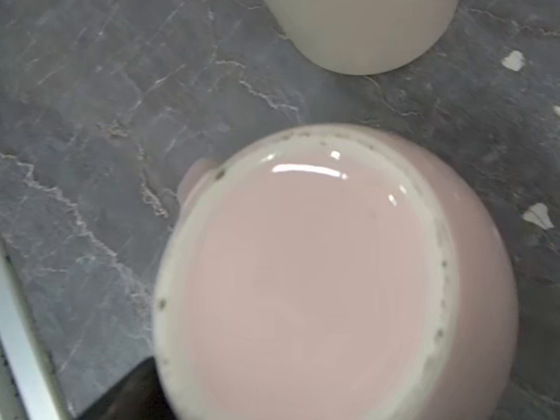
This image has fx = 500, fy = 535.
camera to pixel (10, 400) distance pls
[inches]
9.0 inches
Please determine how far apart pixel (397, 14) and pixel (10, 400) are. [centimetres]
18.9 centimetres
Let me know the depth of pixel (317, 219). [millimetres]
92 millimetres
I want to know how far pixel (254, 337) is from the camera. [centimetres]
9.3 centimetres
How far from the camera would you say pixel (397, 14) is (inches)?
6.7 inches
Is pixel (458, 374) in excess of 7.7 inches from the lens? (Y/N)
N
